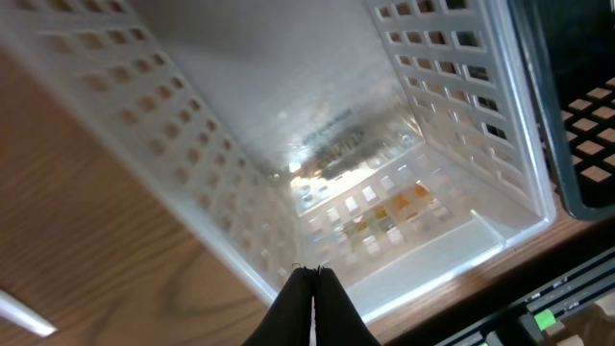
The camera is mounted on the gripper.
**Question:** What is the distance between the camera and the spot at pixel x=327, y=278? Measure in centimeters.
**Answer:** 8.4 centimeters

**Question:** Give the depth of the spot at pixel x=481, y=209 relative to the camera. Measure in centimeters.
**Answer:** 14.8 centimeters

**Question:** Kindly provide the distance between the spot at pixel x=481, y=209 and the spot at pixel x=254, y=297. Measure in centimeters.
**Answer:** 18.2 centimeters

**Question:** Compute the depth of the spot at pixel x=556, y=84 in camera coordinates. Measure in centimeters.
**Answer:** 19.5 centimeters

